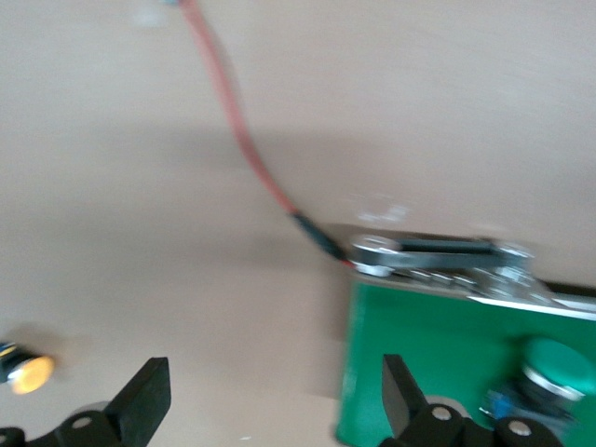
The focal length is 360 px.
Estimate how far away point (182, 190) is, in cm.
32.9
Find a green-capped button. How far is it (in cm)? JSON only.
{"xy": [563, 367], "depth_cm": 23.7}
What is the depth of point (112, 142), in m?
0.327
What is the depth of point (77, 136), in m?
0.332
